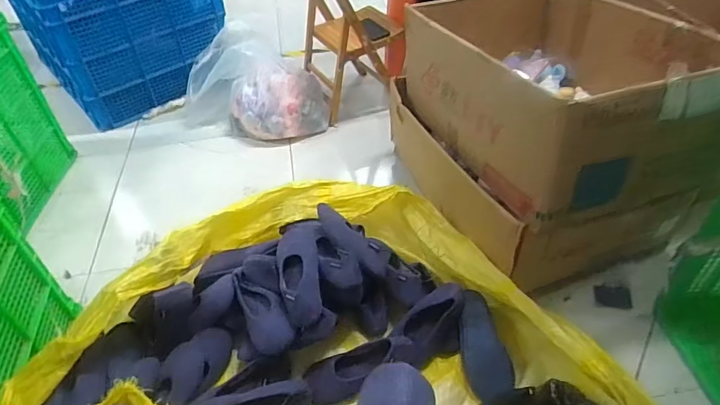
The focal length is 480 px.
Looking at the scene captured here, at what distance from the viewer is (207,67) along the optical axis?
1.82 meters

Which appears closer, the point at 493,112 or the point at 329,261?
the point at 493,112

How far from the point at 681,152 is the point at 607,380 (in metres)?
0.58

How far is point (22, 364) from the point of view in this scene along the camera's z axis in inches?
38.86

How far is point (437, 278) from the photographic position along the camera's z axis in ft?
4.02

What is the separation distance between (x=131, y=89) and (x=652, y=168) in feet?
6.03

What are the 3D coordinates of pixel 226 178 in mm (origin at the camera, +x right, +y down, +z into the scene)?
(-489, -89, 1735)

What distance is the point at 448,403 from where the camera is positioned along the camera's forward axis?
1.03 m

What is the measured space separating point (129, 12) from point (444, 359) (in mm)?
1658

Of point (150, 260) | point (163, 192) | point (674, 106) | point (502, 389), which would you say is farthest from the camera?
point (163, 192)

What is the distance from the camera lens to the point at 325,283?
105.1cm

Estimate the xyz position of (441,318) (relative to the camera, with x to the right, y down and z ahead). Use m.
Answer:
(0.180, 0.259, 1.068)

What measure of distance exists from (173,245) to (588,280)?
101.1cm

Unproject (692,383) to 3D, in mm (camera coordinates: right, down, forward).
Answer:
(678, 370, 992)

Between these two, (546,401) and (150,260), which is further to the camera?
(150,260)

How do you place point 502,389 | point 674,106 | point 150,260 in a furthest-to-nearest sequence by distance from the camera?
point 150,260, point 502,389, point 674,106

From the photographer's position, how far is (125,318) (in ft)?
3.88

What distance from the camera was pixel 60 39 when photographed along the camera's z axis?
1699 millimetres

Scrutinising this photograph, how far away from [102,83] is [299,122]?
2.647ft

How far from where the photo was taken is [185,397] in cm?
99.2

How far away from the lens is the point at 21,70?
1.53 metres

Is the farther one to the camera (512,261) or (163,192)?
(163,192)

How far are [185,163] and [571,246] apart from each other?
135.4cm
